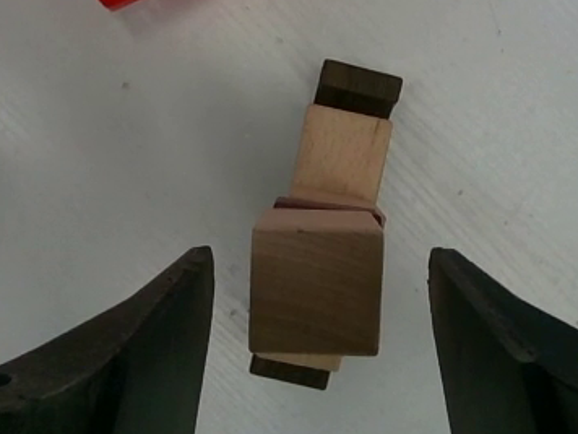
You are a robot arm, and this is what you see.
I'd like the distance from the camera to the spot at (166, 425). (in cm)
Answer:
approx. 10.3 cm
Need to know if the spot at (457, 405) is further from the camera than the spot at (15, 106). (yes/no)
Answer:
no
the camera and the spot at (362, 77) more than 50 cm apart? (yes/no)
Answer:
no
